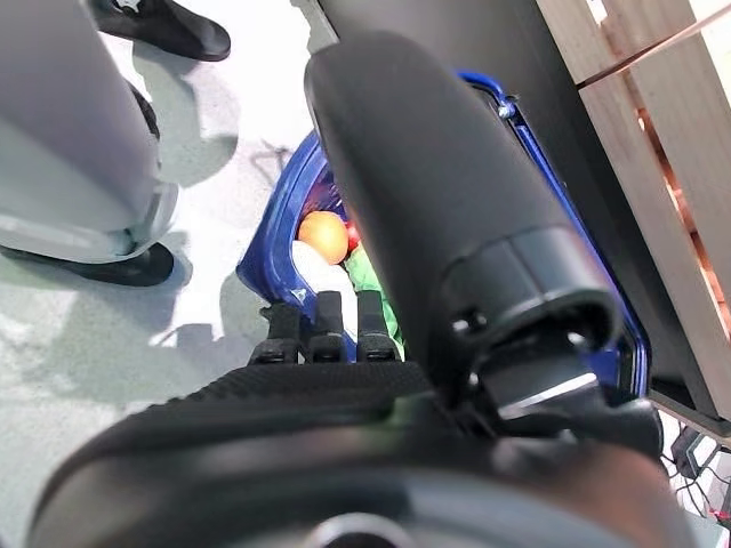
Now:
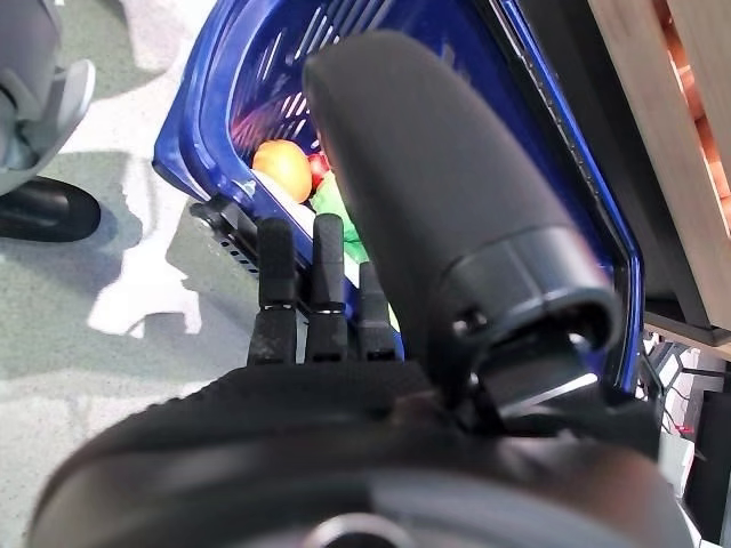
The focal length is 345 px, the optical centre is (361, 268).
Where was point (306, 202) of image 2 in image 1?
[341, 263]
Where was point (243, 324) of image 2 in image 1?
hidden
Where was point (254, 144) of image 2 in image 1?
[302, 216]
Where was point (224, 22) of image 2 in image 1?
[294, 178]
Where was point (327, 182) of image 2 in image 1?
[360, 250]
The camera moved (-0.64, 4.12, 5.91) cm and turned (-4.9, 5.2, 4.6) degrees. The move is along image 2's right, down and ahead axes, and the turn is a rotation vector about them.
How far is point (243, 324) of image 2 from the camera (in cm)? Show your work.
Match in image 1: hidden, so can't triangulate
Depth by eye ≈ 48.0 cm
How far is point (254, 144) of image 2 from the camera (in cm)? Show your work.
Match in image 1: (302, 216)
Lens distortion: small
Without the rotation = (302, 216) rotated by (4.9, -5.2, -4.6) degrees = (263, 190)
Parallax in y = 190 − 144 = 46 px
Pixels from centre = 190 − 268 = -78 px
Depth = (focal length × move down − pixels from centre × move ahead) / parallax = (345 × 4.12 − (-78) × 5.91) / 46 = (1421.4 − (-460.98)) / 46 = 1882.38 / 46 = 40.9 cm
